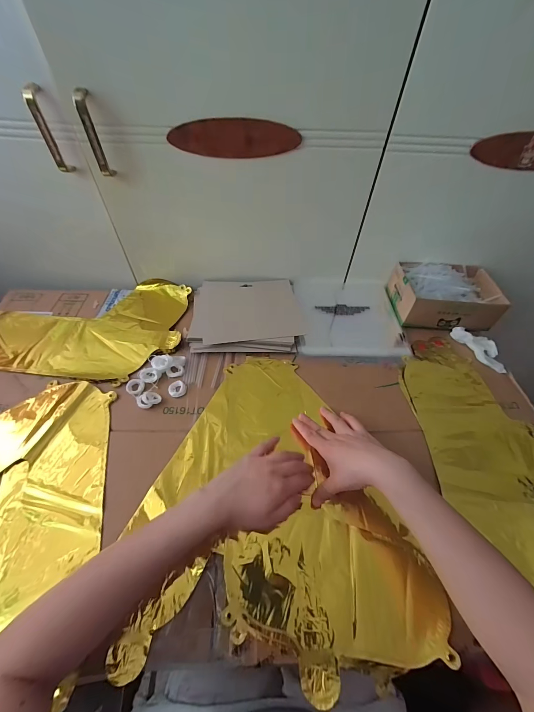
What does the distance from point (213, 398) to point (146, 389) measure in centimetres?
11.3

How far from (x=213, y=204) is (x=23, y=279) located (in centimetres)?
85.7

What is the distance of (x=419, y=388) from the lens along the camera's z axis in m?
0.51

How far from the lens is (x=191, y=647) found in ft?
0.99

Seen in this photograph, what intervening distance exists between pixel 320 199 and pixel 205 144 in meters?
0.28

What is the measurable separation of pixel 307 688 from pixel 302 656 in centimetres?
2.3

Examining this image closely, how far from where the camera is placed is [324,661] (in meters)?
0.30

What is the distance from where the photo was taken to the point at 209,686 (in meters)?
0.39

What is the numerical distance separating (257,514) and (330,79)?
80.1 cm

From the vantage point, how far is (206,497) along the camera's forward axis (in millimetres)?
312

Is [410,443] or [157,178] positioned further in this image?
[157,178]

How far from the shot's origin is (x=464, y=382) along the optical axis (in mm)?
512

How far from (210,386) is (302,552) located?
0.891 ft

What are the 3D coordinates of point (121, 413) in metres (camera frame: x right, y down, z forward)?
(-0.227, 0.091, 0.451)

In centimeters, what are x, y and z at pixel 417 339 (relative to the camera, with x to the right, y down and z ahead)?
(29.5, -3.3, 56.7)

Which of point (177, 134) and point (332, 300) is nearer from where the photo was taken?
point (177, 134)

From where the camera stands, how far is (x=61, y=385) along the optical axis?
481 millimetres

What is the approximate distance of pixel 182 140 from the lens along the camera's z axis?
0.44 m

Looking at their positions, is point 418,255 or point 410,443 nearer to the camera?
point 410,443

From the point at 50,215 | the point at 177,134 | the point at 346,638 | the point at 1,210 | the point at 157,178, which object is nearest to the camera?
the point at 346,638

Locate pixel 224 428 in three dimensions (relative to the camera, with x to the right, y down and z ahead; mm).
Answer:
(-65, 112, 444)

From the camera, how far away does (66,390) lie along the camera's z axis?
1.547 ft

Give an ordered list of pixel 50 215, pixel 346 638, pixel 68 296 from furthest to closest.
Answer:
pixel 50 215 > pixel 68 296 > pixel 346 638
